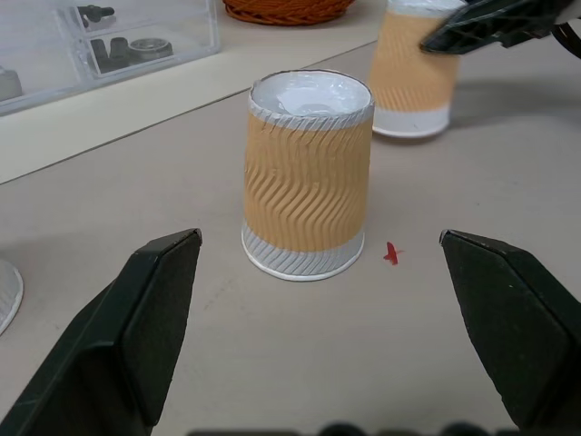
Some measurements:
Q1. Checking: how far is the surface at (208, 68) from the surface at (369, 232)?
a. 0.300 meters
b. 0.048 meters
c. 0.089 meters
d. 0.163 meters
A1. a. 0.300 meters

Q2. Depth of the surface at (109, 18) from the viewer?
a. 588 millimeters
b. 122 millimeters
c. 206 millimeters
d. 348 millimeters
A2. d. 348 millimeters

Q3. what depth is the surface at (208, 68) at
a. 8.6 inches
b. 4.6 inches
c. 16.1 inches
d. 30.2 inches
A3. c. 16.1 inches

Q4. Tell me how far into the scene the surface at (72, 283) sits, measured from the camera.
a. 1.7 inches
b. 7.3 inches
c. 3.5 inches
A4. b. 7.3 inches

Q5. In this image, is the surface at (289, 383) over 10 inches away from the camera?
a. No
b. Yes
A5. a. No

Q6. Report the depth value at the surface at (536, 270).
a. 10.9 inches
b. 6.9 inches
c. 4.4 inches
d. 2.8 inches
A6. d. 2.8 inches

